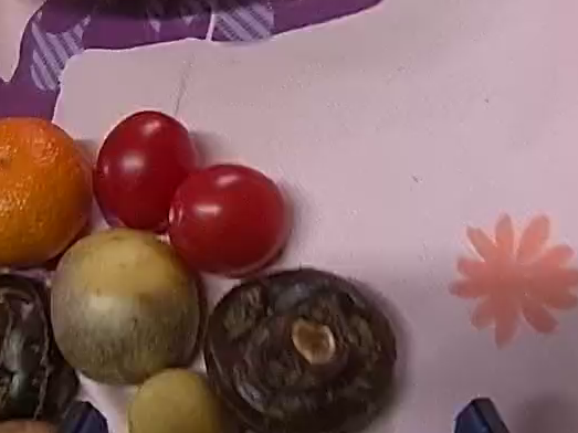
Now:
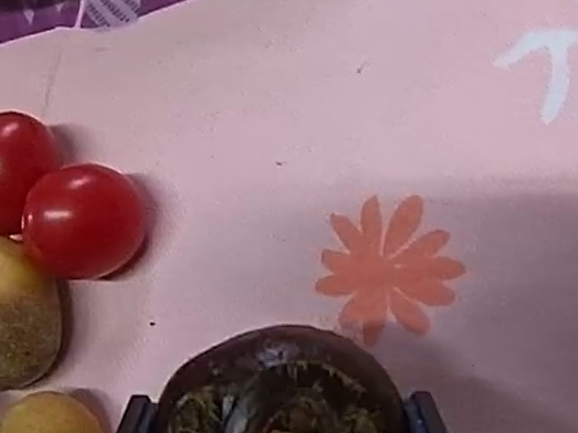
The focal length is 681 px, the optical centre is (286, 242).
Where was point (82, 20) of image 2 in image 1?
[213, 33]
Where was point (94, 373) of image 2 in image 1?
hidden
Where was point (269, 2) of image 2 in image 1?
[399, 32]
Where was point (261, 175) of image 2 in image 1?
[398, 187]
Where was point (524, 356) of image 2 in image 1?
out of view
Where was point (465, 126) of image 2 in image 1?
out of view
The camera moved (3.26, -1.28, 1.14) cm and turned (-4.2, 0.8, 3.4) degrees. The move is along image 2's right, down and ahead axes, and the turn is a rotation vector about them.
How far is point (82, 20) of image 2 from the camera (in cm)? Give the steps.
Match in image 1: (213, 33)
Lens distortion: too large to triangulate
Estimated depth ≈ 20.0 cm
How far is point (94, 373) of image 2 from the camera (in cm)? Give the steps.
Match in image 1: hidden, so can't triangulate
Estimated depth ≈ 16.7 cm
